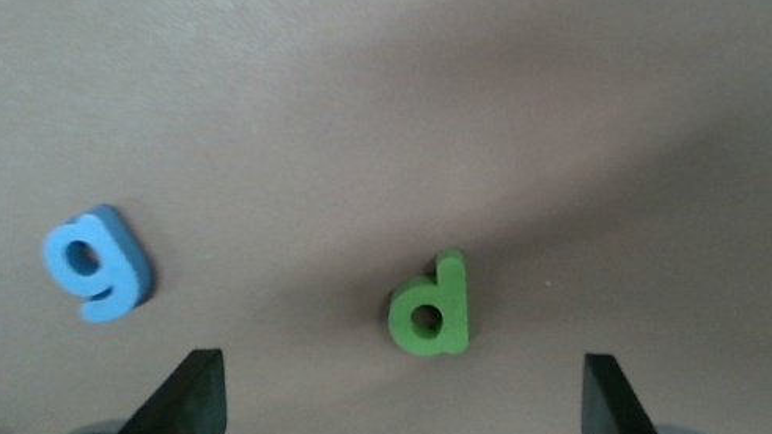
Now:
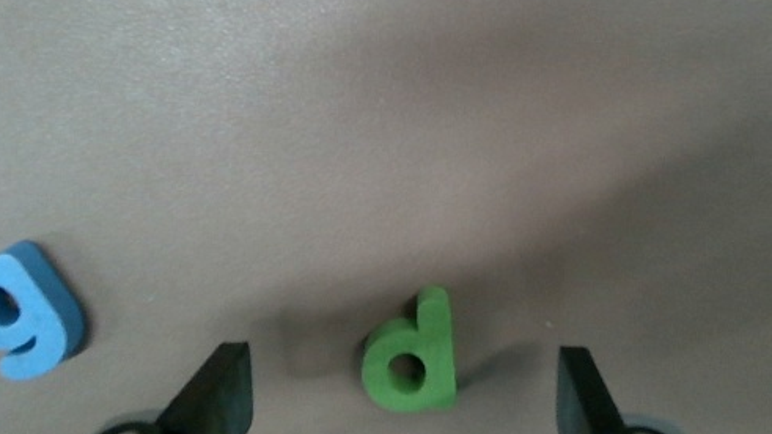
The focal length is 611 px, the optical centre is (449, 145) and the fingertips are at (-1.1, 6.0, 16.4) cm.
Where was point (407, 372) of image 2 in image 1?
[427, 320]
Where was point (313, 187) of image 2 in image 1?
[351, 163]
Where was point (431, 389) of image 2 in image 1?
[447, 335]
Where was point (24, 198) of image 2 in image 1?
[104, 168]
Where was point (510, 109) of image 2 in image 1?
[519, 99]
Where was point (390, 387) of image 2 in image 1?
[412, 333]
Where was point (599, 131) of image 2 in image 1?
[596, 119]
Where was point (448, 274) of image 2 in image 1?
[464, 238]
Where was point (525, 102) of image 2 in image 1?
[533, 94]
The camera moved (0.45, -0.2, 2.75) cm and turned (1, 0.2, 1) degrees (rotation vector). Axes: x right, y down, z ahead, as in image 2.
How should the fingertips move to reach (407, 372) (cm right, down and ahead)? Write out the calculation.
Match in image 1: (427, 320)
Lens distortion: small
Without the rotation = (427, 320) rotated by (-1, -0.2, -1) degrees = (428, 332)
Disparity in y = 332 - 372 = -40 px
Pixels from centre = 332 - 145 = 187 px
Depth = (focal length * move down - pixels from centre * move ahead) / disparity = (611 * (-0.2) - 187 * 2.75) / (-40) = (-122.2 - 514.25) / (-40) = -636.45 / (-40) = 15.9 cm
Right of the camera = (x - centre x) * depth / focal length = (407 - 449) * 15.9 / 611 = -1.1 cm
Down from the camera = (y - centre y) * depth / focal length = (372 - 145) * 15.9 / 611 = 5.9 cm
From the fingertips = (right, down, depth) - fingertips = (-1.1, 5.9, 15.9) - (-1.1, 6.0, 16.4) = (0.0, -0.1, -0.5) cm
Is that point where the fingertips would close? yes
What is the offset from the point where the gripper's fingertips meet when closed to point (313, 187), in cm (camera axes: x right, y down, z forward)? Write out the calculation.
Match in image 1: (351, 163)
Lens distortion: small
Without the rotation = (351, 163) rotated by (-1, -0.2, -1) degrees = (349, 175)
Disparity in x = 349 - 313 = 36 px
Pixels from centre = 349 - 449 = -100 px
Depth = (focal length * move right - pixels from centre * move ahead) / disparity = (611 * 0.45 - (-100) * 2.75) / 36 = (274.95 - (-275)) / 36 = 549.95 / 36 = 15.3 cm
Right of the camera = (x - centre x) * depth / focal length = (313 - 449) * 15.3 / 611 = -3.4 cm
Down from the camera = (y - centre y) * depth / focal length = (187 - 145) * 15.3 / 611 = 1.1 cm
From the fingertips = (right, down, depth) - fingertips = (-3.4, 1.1, 15.3) - (-1.1, 6.0, 16.4) = (-2.3, -4.9, -1.1) cm
Is that point where the fingertips would close? no
